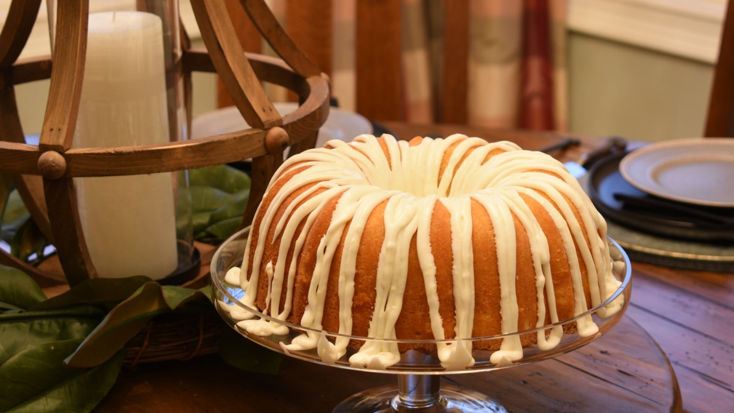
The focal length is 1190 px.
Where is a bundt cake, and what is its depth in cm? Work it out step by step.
Location: (424, 249)
Endpoints: (248, 246), (606, 249)
Size in pixels = √((606 - 248)² + (249 - 246)²) = 358 px
Real size ≈ 24.1 cm
Distance = focal length × real size / size in pixels = 1190 × 24.1 / 358 = 80.1 cm
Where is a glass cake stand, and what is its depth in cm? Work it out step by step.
Location: (411, 352)
Endpoints: (220, 314), (602, 334)
Size in pixels = √((602 - 220)² + (334 - 314)²) = 383 px
Real size ≈ 27.1 cm
Distance = focal length × real size / size in pixels = 1190 × 27.1 / 383 = 84.2 cm
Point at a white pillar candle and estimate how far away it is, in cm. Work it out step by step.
Location: (126, 121)
Endpoints: (119, 13), (130, 273)
Size in pixels = √((130 - 119)² + (273 - 13)²) = 260 px
Real size ≈ 21.2 cm
Distance = focal length × real size / size in pixels = 1190 × 21.2 / 260 = 97.0 cm
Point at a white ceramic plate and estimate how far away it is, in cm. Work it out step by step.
Location: (326, 133)
Endpoints: (192, 121), (371, 125)
Size in pixels = √((371 - 192)² + (125 - 121)²) = 179 px
Real size ≈ 19.7 cm
Distance = focal length × real size / size in pixels = 1190 × 19.7 / 179 = 131.0 cm
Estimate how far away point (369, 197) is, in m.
0.805
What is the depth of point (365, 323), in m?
0.795
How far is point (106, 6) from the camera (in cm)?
95.9
